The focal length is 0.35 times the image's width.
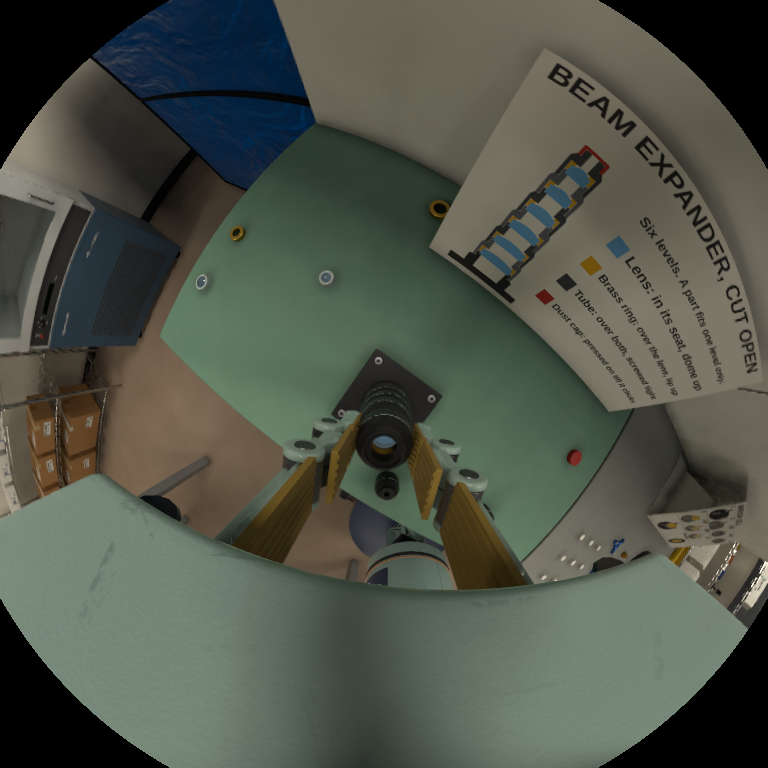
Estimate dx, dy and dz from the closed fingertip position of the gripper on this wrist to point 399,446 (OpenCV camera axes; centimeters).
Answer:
(1.1, -0.1, -0.8)

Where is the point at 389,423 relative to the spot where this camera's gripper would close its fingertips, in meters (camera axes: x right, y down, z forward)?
(0.004, -0.017, -0.003)

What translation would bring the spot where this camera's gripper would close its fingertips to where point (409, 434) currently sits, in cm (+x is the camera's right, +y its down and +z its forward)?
(1.9, -0.9, -0.1)

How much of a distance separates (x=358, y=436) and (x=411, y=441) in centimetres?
4.0

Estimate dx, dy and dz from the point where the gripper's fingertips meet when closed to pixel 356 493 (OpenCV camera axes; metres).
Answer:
(-0.042, 0.121, 0.186)

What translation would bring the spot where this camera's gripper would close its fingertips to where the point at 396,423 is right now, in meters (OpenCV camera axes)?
(0.009, -0.017, -0.003)

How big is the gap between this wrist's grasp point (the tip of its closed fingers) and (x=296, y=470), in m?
0.10

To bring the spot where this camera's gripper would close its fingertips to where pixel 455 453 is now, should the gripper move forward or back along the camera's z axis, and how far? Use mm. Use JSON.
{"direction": "back", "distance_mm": 31}

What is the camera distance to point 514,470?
1.222 feet

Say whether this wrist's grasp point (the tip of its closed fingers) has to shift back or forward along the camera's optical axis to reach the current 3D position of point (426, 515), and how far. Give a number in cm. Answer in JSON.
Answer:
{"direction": "back", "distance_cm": 6.6}

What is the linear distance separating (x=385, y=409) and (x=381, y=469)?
0.05 m

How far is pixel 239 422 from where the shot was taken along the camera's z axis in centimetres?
128.5

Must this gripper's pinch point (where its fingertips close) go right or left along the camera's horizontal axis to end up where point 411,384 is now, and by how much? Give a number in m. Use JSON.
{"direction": "right", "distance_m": 0.036}

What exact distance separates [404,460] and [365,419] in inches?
1.74

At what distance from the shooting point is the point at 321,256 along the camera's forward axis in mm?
343

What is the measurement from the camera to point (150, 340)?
49.05 inches

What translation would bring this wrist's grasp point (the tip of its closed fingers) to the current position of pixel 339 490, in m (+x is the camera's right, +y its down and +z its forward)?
(-0.236, 0.517, 1.118)

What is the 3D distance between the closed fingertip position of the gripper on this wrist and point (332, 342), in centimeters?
20.5

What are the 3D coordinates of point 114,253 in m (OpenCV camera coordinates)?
(-1.335, -0.647, 0.700)

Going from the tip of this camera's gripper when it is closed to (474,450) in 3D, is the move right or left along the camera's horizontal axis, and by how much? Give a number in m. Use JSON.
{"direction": "right", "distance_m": 0.134}
